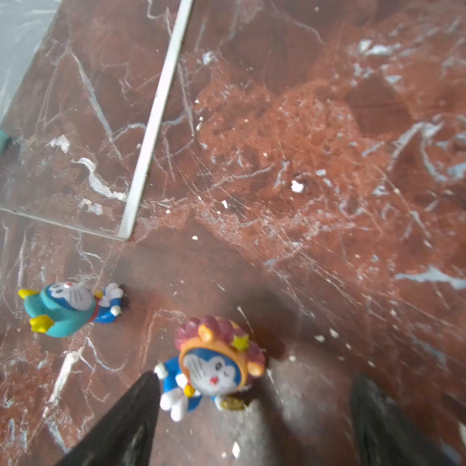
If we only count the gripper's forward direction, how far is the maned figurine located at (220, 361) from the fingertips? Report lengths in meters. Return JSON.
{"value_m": 0.007}
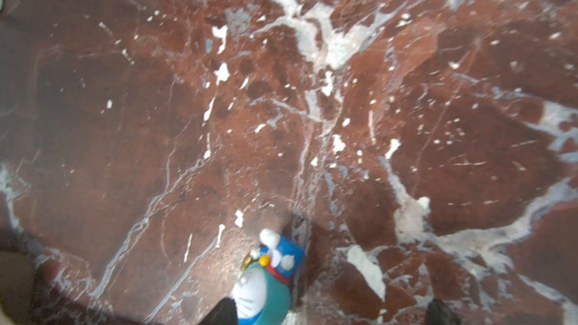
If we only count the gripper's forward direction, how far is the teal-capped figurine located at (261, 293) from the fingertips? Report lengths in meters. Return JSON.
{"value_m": 0.015}
